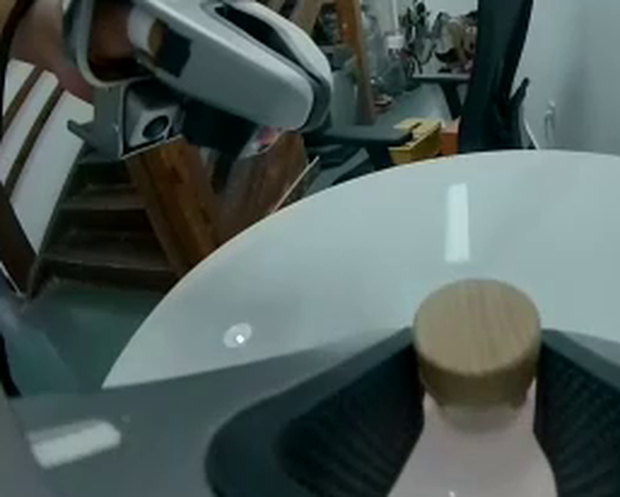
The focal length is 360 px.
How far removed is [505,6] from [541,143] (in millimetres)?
1155

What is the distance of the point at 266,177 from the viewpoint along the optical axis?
1825mm

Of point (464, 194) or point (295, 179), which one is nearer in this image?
point (464, 194)

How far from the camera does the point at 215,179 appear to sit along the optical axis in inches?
59.43

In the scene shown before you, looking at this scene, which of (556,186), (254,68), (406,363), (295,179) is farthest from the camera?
(295,179)

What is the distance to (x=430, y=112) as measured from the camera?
2.732 metres

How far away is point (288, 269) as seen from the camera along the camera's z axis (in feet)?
1.077

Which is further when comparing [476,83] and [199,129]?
[476,83]

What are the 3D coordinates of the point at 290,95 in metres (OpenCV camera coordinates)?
(-0.011, -0.064, 0.156)

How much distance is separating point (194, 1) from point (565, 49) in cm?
133.9

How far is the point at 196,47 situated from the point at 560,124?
1.436 metres

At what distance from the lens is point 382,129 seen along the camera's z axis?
88.0 cm

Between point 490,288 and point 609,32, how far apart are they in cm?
96.3

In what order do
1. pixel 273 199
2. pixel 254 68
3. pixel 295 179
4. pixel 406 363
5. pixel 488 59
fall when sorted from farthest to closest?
pixel 295 179 → pixel 273 199 → pixel 488 59 → pixel 254 68 → pixel 406 363

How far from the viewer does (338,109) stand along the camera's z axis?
222.7cm

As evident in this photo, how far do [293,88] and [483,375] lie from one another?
132 mm

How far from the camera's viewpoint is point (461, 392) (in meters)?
0.089

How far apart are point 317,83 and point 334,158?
2.237 metres

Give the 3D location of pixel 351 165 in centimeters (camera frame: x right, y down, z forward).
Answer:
(24.3, -52.6, 235.3)

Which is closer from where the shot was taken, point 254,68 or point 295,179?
point 254,68

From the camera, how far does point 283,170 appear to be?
77.31 inches

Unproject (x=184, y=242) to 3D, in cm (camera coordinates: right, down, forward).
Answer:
(-38.9, -1.1, 123.2)

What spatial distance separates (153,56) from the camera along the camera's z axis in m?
0.170
